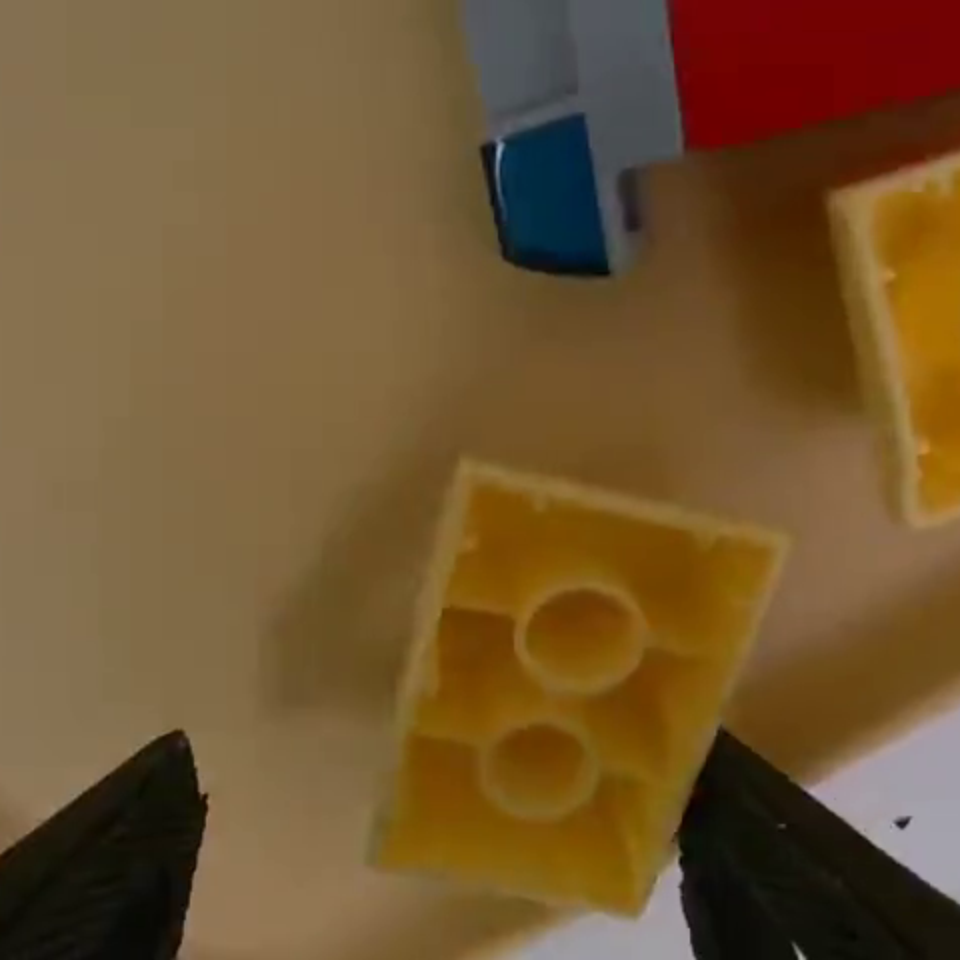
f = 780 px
What is the distance between the camera and the red toy (meters)? No need to be exact. Tell me briefly. Answer: The depth at the red toy is 0.06 m.
From the wrist cam's point of view, where is the red toy relative to the gripper's aim, horizontally and vertically (meters)? No need to be exact. Use a full sentence. Answer: The sideways and vertical offset from the gripper's axis to the red toy is 0.03 m right and 0.08 m up.
